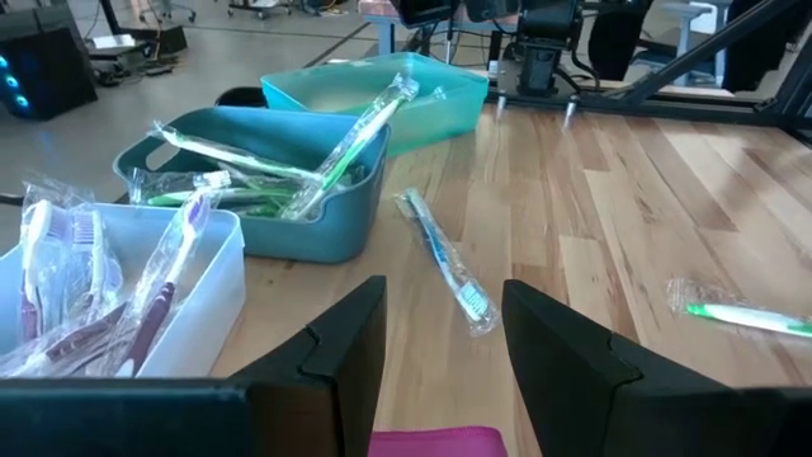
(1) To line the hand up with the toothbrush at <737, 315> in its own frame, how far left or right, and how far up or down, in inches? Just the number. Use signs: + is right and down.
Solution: 9, 4
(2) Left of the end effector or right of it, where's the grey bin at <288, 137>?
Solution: left
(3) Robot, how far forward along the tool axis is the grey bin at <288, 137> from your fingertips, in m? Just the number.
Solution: 0.33
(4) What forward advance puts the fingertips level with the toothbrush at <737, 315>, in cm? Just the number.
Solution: 17
